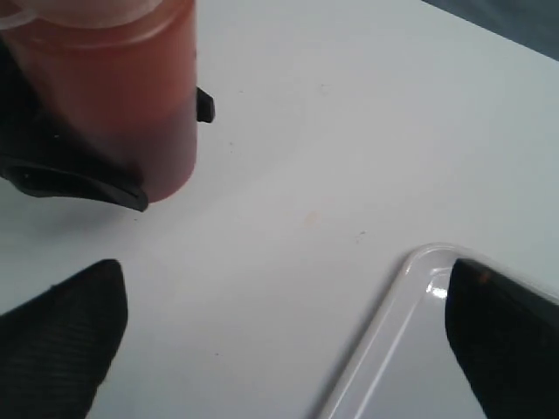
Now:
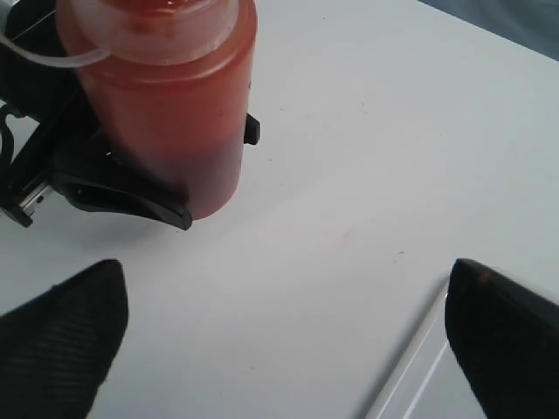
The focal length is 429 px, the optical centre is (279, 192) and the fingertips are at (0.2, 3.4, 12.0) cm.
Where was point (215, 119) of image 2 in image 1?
[160, 90]
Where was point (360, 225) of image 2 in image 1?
[323, 207]
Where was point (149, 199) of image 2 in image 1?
[101, 180]
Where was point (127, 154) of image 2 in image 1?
[70, 130]
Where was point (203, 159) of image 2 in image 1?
[152, 135]
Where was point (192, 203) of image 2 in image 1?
[148, 184]
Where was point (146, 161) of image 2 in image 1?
[92, 139]
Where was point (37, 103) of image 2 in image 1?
out of view
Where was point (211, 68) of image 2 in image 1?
[149, 31]
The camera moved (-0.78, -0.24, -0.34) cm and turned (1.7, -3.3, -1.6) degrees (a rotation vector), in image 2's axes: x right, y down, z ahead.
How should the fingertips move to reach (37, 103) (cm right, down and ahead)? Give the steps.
Match in image 1: out of view, so can't triangulate
Depth by eye ≈ 23.9 cm
Right of the camera ≈ -13.3 cm
Down from the camera ≈ -4.9 cm
From the fingertips = (right, down, depth) − fingertips = (-13.3, -4.9, 23.9) − (0.2, 3.4, 12.0) = (-13.5, -8.3, 11.9) cm
Would the fingertips close on that exact spot? no
